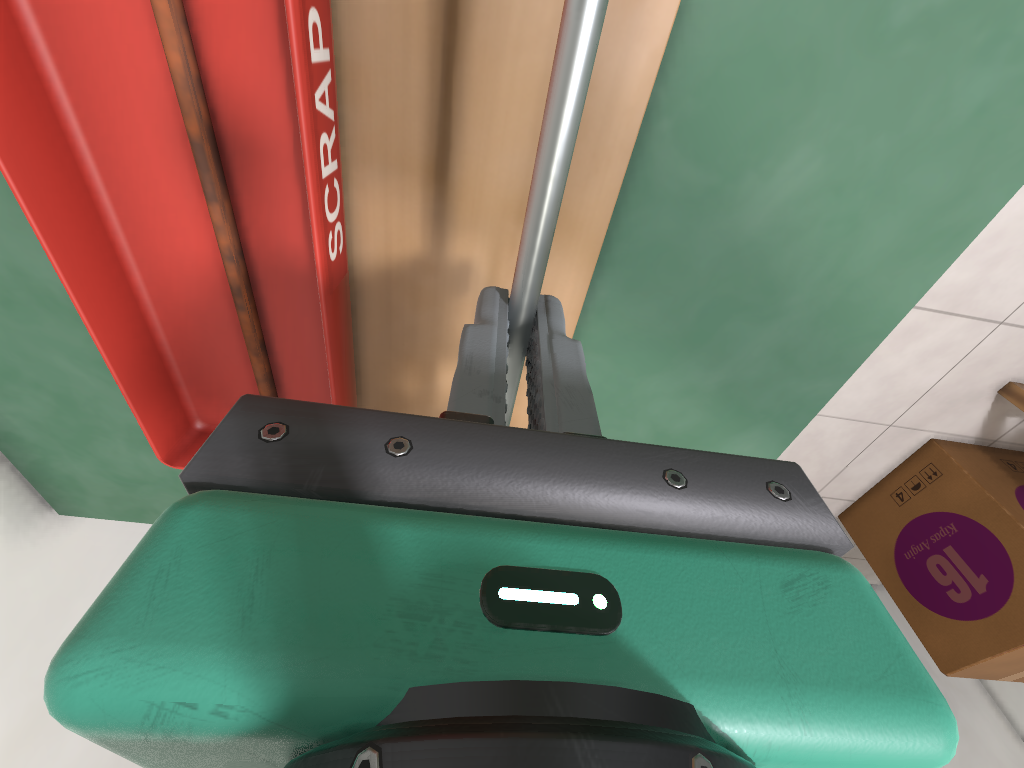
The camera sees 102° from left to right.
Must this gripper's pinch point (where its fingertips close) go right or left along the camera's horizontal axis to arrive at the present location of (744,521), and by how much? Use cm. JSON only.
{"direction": "right", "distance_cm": 3.8}

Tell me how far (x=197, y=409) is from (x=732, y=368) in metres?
0.371

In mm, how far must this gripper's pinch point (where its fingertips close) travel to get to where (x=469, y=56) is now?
108

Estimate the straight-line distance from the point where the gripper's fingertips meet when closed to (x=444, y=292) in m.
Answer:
0.089

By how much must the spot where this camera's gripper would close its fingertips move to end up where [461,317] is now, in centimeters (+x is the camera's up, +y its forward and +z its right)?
(1.2, 8.5, -3.2)

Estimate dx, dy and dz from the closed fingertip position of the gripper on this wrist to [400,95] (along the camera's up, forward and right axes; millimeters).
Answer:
(96, 16, -50)

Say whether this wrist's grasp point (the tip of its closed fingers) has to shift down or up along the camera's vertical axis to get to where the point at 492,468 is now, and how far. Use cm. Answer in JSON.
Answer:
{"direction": "down", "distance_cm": 4.2}

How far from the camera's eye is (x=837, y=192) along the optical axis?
210mm

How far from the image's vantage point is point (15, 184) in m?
0.166

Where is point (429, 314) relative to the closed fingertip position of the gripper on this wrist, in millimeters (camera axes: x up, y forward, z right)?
(14, 84, -51)

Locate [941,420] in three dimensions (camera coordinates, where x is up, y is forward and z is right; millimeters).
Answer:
(-119, 1360, 1400)

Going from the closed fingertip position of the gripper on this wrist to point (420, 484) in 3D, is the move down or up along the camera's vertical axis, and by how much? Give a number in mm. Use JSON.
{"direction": "down", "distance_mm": 44}

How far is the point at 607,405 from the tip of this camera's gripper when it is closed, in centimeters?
16.3

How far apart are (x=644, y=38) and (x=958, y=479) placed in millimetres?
1835

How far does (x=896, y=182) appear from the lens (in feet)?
0.677

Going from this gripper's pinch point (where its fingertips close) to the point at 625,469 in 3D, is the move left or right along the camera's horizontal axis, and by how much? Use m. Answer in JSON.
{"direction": "right", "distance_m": 0.019}

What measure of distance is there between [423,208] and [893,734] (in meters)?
0.223

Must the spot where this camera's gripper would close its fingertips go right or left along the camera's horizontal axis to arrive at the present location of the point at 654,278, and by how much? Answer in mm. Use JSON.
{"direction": "right", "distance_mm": 80}

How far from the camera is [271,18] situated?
0.160 metres

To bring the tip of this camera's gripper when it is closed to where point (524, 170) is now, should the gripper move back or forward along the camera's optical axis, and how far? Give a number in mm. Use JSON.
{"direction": "forward", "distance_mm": 34}
